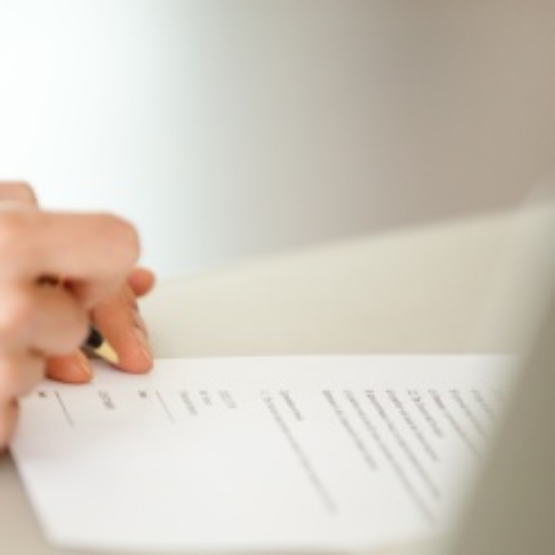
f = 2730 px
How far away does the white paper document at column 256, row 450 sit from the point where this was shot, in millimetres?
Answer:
Roughly 1194 millimetres.
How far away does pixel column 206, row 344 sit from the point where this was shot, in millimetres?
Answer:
Roughly 1364 millimetres.
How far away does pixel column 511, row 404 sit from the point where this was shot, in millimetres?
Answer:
Roughly 862 millimetres.
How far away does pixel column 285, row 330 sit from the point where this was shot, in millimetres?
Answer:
Roughly 1390 millimetres.
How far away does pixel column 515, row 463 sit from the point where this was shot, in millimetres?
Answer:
Roughly 866 millimetres.
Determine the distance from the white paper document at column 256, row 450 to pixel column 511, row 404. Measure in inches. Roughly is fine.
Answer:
That's roughly 13 inches.
